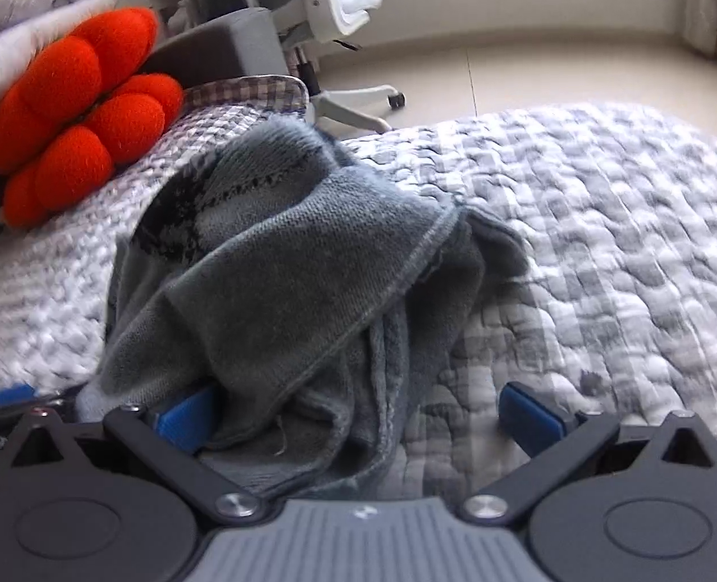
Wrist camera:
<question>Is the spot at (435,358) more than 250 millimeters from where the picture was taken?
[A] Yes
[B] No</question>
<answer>[B]</answer>
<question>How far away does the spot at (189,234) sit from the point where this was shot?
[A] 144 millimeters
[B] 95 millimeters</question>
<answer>[A]</answer>
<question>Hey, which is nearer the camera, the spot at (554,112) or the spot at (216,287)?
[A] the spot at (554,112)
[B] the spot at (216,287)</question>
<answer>[B]</answer>
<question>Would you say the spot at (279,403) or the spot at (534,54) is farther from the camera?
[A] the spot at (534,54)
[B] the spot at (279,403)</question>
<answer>[A]</answer>
